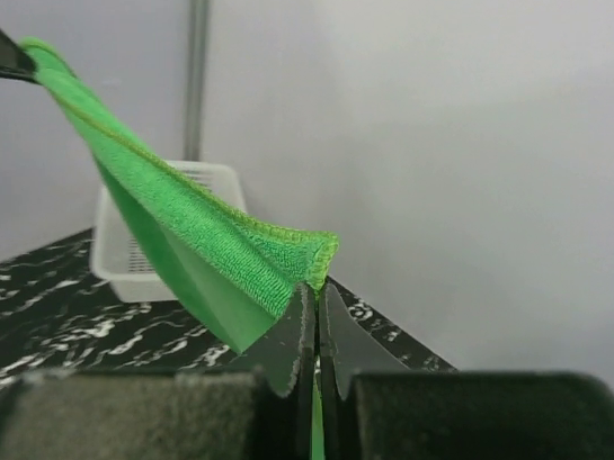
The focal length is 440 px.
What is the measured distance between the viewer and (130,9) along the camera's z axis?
0.781 metres

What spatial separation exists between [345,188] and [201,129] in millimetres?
408

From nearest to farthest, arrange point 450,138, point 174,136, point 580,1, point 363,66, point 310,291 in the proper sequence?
point 310,291
point 580,1
point 450,138
point 363,66
point 174,136

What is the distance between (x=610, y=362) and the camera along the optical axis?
0.632 meters

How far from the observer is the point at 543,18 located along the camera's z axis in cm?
53.2

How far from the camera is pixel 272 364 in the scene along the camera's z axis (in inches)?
3.18

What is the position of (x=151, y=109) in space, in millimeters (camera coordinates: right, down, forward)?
(-323, -250, 928)

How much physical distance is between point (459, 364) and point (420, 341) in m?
0.083

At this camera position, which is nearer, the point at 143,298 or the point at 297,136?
the point at 143,298

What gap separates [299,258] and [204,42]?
0.877m

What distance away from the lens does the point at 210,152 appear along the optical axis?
1049 millimetres

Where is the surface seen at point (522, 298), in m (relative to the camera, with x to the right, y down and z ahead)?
(0.342, 0.109, 0.684)

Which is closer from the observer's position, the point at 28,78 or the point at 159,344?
the point at 28,78

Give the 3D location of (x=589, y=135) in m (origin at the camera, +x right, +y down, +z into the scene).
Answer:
(0.358, -0.120, 0.542)

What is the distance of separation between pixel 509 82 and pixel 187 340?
2.084ft

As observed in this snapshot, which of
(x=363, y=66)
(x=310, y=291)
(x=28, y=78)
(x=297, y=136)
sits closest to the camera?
(x=310, y=291)

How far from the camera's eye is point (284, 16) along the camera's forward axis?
767mm

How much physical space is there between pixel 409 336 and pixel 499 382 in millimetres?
867

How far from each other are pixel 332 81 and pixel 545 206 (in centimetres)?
39.4

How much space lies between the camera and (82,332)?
725mm

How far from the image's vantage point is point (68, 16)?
71.4 cm

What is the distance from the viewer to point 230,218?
188 mm

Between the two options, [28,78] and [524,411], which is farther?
[28,78]
